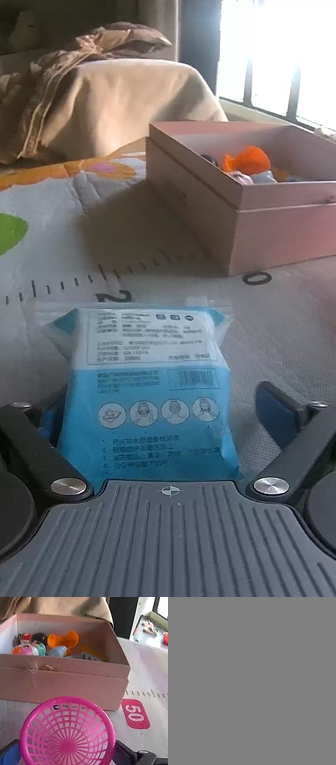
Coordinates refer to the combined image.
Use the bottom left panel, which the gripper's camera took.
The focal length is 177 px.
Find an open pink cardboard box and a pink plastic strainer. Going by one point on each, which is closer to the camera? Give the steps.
Open pink cardboard box: pixel (40, 685), depth ≈ 20.7 cm
Pink plastic strainer: pixel (67, 742), depth ≈ 12.8 cm
Depths: 12.8 < 20.7
Answer: pink plastic strainer
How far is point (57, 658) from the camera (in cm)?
18.6
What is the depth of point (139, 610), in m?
1.304
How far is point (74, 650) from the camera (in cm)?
32.7
